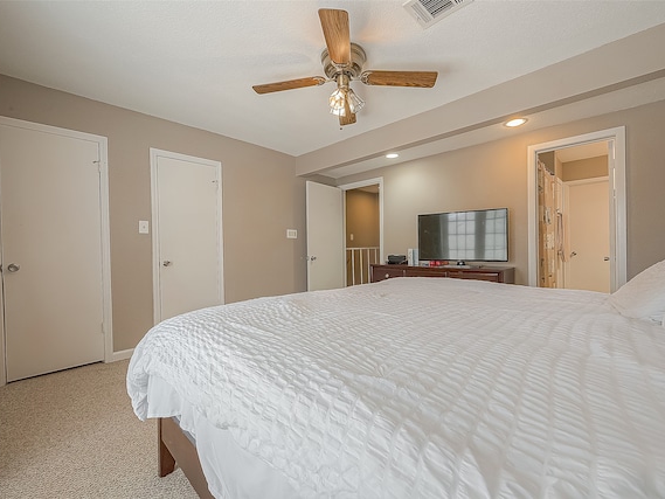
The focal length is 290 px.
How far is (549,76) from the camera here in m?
2.03

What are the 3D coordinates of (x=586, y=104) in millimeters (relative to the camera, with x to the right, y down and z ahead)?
(2166, -1233, 2411)

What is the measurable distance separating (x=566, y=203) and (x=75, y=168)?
6144mm

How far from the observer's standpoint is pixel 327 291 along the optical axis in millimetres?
1746

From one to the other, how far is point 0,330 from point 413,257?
4.02m

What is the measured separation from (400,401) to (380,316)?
615 millimetres

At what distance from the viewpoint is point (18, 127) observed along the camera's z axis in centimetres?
225

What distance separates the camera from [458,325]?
102 centimetres

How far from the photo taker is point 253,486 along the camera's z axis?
66 cm

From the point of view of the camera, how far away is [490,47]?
1854 mm

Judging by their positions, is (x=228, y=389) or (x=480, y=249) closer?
(x=228, y=389)

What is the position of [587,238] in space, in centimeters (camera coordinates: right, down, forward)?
(390, -16, 432)

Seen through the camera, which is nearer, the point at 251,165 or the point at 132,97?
the point at 132,97

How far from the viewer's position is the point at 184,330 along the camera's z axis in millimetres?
1088

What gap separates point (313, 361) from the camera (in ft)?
2.34

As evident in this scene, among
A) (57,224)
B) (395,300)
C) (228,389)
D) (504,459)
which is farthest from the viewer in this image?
(57,224)

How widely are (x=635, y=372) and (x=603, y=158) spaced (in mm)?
5096

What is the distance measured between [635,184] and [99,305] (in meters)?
4.80

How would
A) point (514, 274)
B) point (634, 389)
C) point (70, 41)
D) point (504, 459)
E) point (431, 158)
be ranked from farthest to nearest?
point (431, 158)
point (514, 274)
point (70, 41)
point (634, 389)
point (504, 459)

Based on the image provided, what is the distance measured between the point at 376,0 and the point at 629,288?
6.16ft

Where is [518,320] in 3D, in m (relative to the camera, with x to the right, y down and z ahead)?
(0.71, 0.27, 1.08)

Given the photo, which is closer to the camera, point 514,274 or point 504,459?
point 504,459

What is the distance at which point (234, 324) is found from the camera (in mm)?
1069
